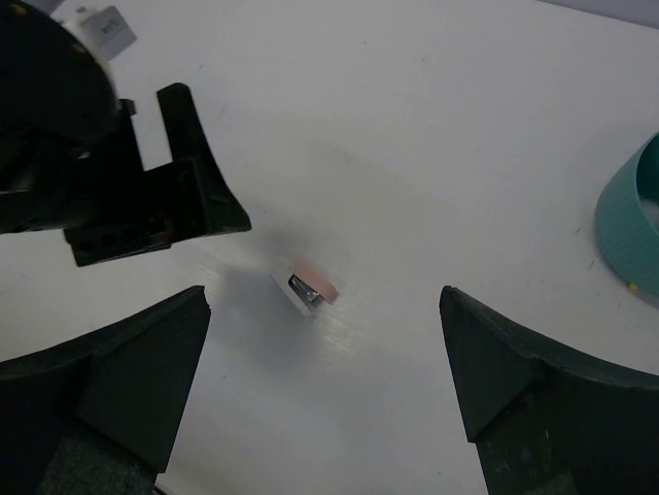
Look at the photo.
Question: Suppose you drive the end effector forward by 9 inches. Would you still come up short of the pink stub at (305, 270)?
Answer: No.

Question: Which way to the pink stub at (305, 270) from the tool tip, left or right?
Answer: Left.

